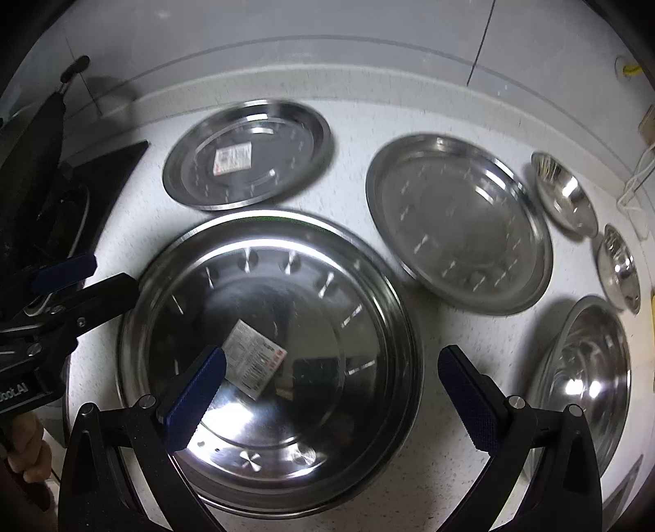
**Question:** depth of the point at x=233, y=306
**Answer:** ~16.6 centimeters.

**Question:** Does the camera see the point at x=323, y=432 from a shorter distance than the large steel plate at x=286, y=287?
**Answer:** Yes.

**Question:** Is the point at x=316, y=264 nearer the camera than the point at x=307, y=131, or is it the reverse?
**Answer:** The point at x=316, y=264.

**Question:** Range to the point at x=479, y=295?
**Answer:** ~16.3 centimeters.

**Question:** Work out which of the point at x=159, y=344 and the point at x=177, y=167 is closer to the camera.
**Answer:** The point at x=159, y=344.

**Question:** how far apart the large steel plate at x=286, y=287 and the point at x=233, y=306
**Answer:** ~4.0 centimeters.

